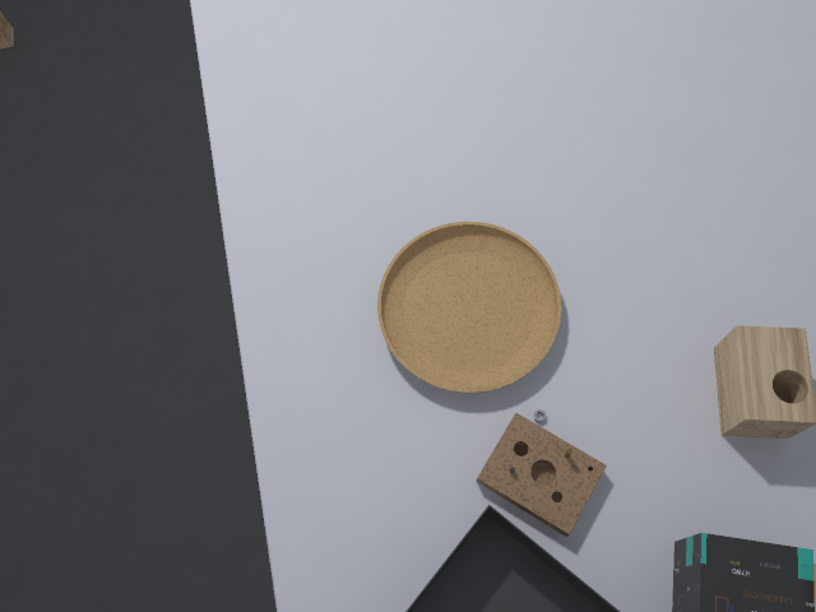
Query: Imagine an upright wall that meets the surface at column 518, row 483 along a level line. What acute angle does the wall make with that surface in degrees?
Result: 90°.
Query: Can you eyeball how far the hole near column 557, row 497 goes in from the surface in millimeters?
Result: 15 millimeters.
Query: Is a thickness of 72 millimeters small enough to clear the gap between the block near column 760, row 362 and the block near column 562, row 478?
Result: Yes.
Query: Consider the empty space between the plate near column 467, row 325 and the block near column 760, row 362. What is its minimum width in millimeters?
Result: 184 millimeters.
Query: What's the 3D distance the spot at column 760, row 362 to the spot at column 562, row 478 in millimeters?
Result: 245 millimeters.
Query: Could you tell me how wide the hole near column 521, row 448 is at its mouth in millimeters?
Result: 17 millimeters.
